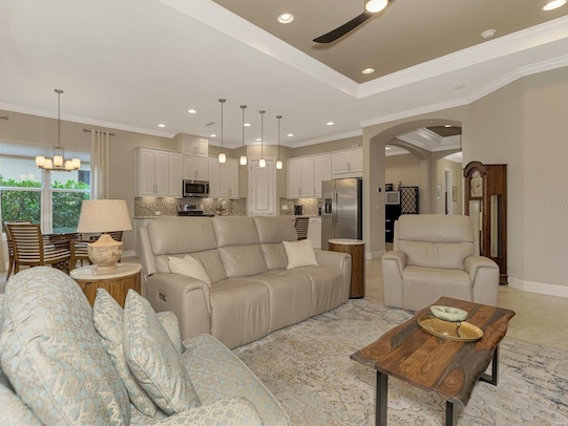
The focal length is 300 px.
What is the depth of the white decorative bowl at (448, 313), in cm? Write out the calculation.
Edge pixels: (430, 310), (467, 316)
Real size ≈ 22.2 cm
Apparent size = √((467 - 430)² + (316 - 310)²) = 37 px
Depth = focal length × real size / apparent size = 300 × 22.2 / 37 = 180.0 cm
